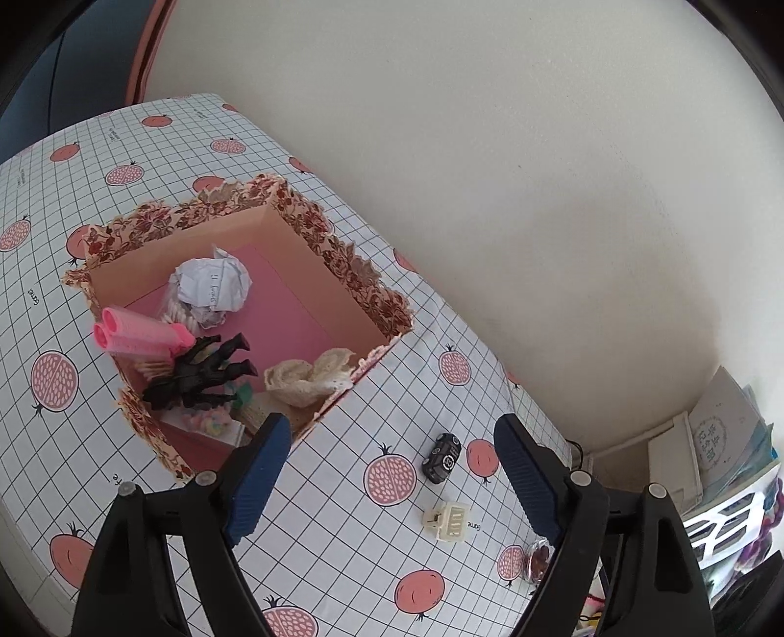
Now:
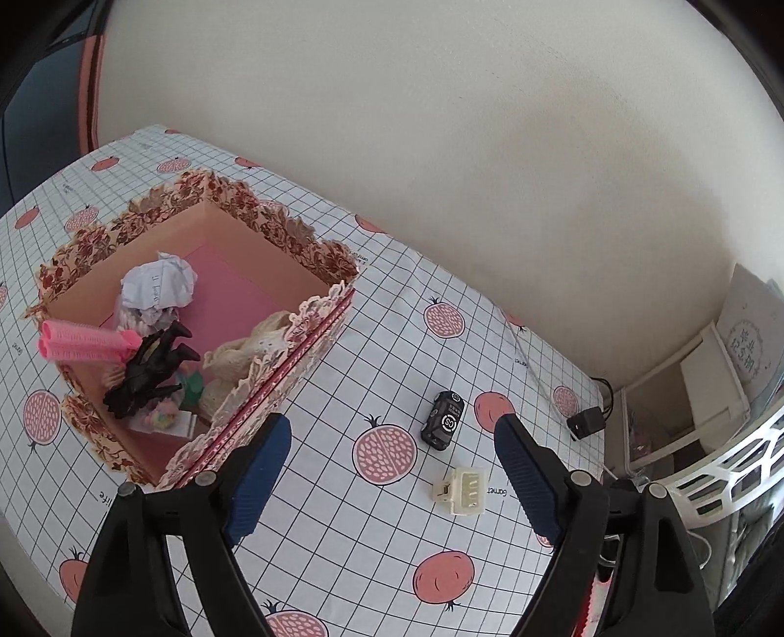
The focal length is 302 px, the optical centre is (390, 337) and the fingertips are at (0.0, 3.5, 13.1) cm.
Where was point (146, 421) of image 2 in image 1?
[192, 422]
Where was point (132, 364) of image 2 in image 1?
[180, 361]
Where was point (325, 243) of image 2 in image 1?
[386, 290]
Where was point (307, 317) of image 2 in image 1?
[370, 362]
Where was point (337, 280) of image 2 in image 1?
[388, 325]
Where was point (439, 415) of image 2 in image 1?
[441, 454]
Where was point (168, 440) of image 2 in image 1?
[213, 445]
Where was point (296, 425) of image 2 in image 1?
[320, 443]
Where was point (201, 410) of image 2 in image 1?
[246, 420]
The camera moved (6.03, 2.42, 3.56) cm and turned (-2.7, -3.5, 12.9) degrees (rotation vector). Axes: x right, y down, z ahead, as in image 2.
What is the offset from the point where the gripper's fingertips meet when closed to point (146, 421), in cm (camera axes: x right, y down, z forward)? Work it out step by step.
Match in image 1: (192, 422)
Lens distortion: too large to triangulate
Depth by eye ≈ 16.6 cm
Right of the camera ≈ -18.5 cm
Down from the camera ≈ 6.4 cm
From the fingertips = (right, down, depth) - fingertips = (-18.5, 6.4, 16.6) - (0.0, 3.5, 13.1) = (-18.5, 2.9, 3.5) cm
Between the fingers? no
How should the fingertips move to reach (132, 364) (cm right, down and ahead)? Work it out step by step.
Match in image 1: (180, 361)
Lens distortion: too large to triangulate
Depth by eye ≈ 17.5 cm
Right of the camera ≈ -20.8 cm
Down from the camera ≈ 2.2 cm
From the fingertips = (right, down, depth) - fingertips = (-20.8, 2.2, 17.5) - (0.0, 3.5, 13.1) = (-20.8, -1.3, 4.4) cm
Between the fingers? no
